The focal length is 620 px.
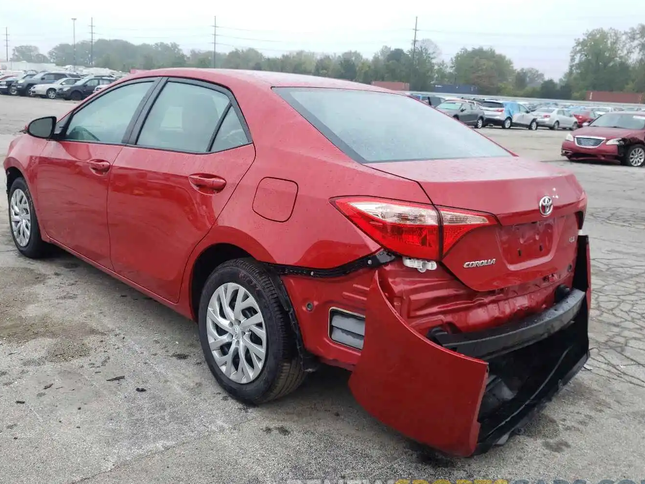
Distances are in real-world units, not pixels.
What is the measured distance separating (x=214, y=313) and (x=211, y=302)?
6 cm

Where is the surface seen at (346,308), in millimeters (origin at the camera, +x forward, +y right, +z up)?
(2585, 97, -276)

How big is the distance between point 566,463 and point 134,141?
9.62ft

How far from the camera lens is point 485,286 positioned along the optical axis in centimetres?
264

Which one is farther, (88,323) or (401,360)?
(88,323)

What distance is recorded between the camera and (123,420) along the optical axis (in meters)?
2.92

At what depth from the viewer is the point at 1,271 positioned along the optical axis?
4872 mm

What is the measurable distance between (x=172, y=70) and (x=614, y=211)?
7751mm

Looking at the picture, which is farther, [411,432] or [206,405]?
[206,405]

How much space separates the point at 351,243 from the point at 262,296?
1.90 ft

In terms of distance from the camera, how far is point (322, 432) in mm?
2968

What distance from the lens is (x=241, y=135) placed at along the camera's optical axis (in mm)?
3165

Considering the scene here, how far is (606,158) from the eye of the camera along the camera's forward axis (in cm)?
1692

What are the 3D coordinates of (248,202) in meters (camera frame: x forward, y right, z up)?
(2.93, -0.35, 0.19)

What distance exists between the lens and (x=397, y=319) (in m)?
2.39

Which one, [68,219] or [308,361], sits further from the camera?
[68,219]

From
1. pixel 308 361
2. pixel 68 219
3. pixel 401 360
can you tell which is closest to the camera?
pixel 401 360

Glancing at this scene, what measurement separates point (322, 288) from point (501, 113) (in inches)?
1400

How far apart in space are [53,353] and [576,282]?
9.70 ft

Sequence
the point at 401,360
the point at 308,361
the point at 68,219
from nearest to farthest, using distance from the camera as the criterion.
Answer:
1. the point at 401,360
2. the point at 308,361
3. the point at 68,219

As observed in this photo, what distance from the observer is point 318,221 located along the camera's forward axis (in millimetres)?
2625

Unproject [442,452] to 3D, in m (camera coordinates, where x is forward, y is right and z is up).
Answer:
(2.88, 0.55, -0.96)

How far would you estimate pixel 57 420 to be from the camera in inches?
113
